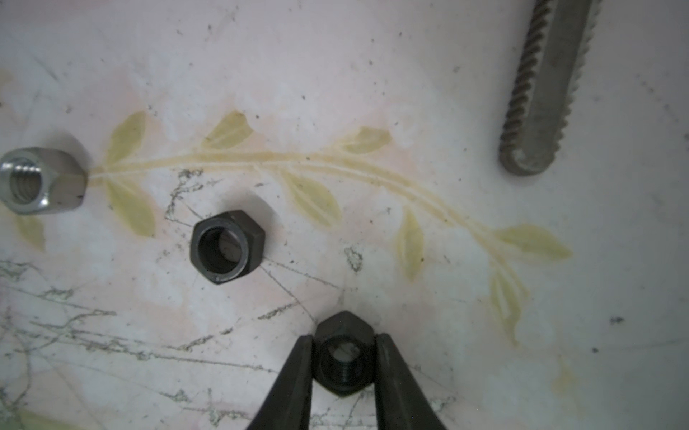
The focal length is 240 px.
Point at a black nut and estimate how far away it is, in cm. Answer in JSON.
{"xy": [219, 253], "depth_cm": 9.8}
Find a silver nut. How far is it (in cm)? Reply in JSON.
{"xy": [61, 181], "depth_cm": 9.5}
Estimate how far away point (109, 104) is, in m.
0.101
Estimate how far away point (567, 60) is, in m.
0.083
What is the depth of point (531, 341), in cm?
9.5
